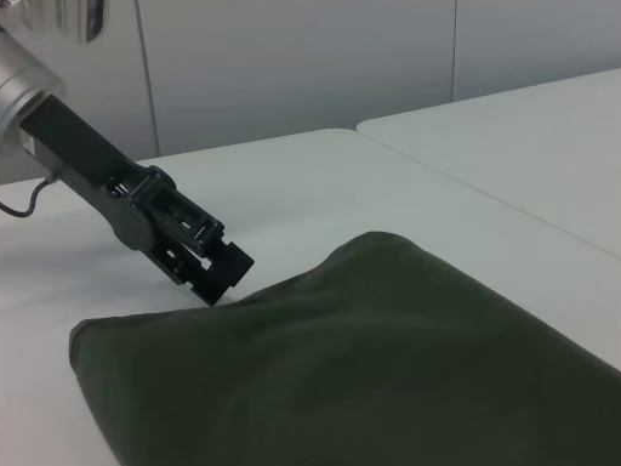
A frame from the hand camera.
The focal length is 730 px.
How far is the surface at (472, 249) from me, looking through this camera? Answer in cm. Leave out the unit.
54.3
What is the depth value of the surface at (110, 392)? Answer in cm. Leave out the unit.
39.1
Less than 30 cm between the lens and the surface at (188, 189)? (Y/N)
N.
Looking at this photo, is the surface at (302, 64) or the surface at (399, 200) farther from where the picture was taken?
surface at (302, 64)
More than 150 cm between the camera and the surface at (177, 87)? (Y/N)
N.
depth from camera for the surface at (389, 83)
Answer in cm. Leave out the unit.
96.8
I need the actual distance from the surface at (399, 200) to the surface at (472, 249), not the on-screen one. Answer in cm. Leave out the unit.
11.4
